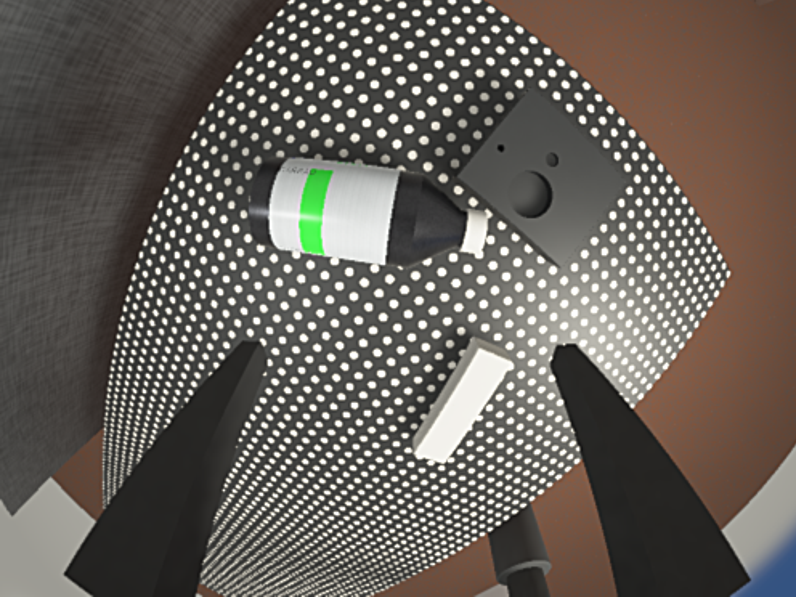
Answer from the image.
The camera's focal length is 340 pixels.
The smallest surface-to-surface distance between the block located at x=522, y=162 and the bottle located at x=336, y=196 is 0.6 cm.
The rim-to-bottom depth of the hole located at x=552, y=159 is 0.5 cm.
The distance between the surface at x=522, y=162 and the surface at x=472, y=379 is 17.2 cm.
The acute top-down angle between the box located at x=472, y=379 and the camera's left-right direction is 66°.
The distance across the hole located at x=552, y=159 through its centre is 1.1 cm.
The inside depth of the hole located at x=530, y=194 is 1.1 cm.
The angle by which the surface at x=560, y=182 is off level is 1°.
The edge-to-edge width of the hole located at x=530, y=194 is 3.4 cm.
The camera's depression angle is 73°.
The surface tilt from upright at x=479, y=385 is 90°.
